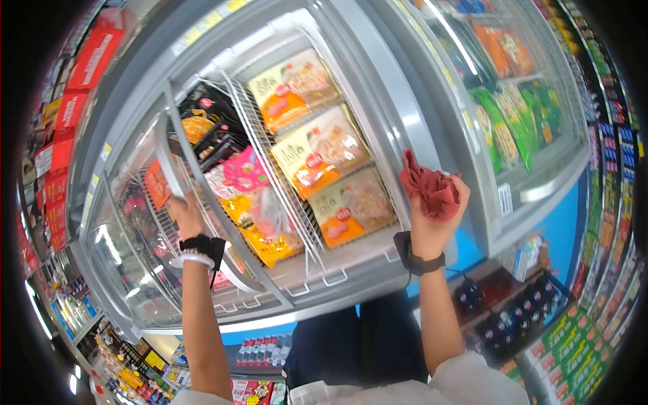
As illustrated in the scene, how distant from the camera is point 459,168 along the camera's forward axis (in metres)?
0.373

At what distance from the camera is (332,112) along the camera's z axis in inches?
21.30

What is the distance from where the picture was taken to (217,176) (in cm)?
55.7

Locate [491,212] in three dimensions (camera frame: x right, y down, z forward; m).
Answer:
(0.331, 0.006, 0.347)

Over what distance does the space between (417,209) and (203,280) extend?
1.216ft

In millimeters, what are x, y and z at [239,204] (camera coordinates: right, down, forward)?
(-333, -16, 680)

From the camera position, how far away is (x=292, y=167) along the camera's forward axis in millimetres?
585

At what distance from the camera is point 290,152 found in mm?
574

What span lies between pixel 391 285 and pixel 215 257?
15.32 inches

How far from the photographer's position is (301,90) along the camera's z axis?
52.8cm

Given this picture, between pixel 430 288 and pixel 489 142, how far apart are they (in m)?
0.400

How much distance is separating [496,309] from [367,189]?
1.140 metres

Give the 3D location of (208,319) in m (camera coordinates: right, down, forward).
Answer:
(-0.208, 0.182, 0.261)

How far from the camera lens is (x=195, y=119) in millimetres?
463

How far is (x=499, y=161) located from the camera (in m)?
0.448

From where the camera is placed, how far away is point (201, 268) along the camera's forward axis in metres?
0.298

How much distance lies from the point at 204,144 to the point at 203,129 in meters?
0.048

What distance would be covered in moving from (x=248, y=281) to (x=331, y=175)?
1.204 feet
